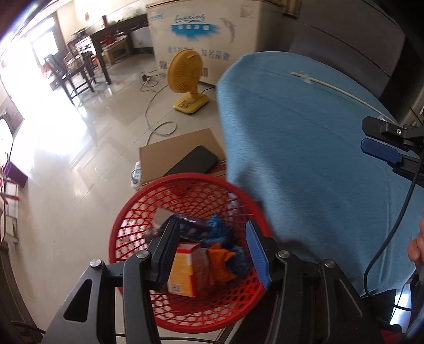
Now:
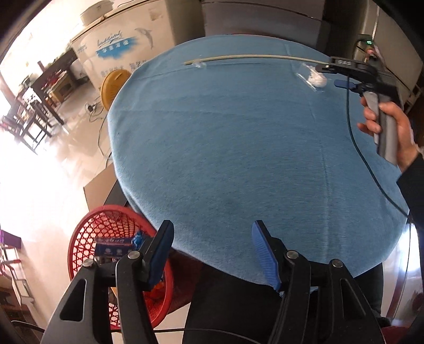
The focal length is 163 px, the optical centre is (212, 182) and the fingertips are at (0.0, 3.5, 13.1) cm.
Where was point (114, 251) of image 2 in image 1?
[186, 229]
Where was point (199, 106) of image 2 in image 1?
[318, 119]
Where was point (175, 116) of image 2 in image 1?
[300, 118]
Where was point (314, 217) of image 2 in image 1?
[378, 233]
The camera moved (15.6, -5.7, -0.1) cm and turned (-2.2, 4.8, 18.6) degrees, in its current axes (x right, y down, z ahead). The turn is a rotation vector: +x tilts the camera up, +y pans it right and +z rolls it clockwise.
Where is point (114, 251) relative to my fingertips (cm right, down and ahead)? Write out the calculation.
In image 1: (186, 229)
Lens distortion: too large to triangulate
Depth ≈ 25.8 cm
Right of the camera ≈ -19.3 cm
Down from the camera ≈ 13.7 cm
Offset = (right, down, depth) − fingertips = (-19.3, 13.7, 25.8) − (0.0, 3.5, 13.1) = (-19.3, 10.2, 12.7) cm
Is that point where the fingertips would close? no
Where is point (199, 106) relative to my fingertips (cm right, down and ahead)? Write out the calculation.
In image 1: (318, 119)
Lens distortion: too large to triangulate
Depth ≈ 25.8 cm
Right of the camera ≈ -2.1 cm
Down from the camera ≈ -13.0 cm
Offset = (right, down, depth) − fingertips = (-2.1, -13.0, 25.8) − (0.0, 3.5, 13.1) = (-2.1, -16.5, 12.7) cm
Is that point where the fingertips would close? no
